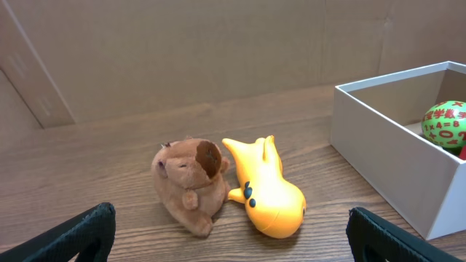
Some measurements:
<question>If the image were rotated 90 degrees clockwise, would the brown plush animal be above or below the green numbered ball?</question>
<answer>Above</answer>
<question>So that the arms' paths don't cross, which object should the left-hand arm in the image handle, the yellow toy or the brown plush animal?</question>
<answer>The brown plush animal</answer>
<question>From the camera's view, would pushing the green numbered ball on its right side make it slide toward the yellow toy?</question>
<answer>Yes</answer>
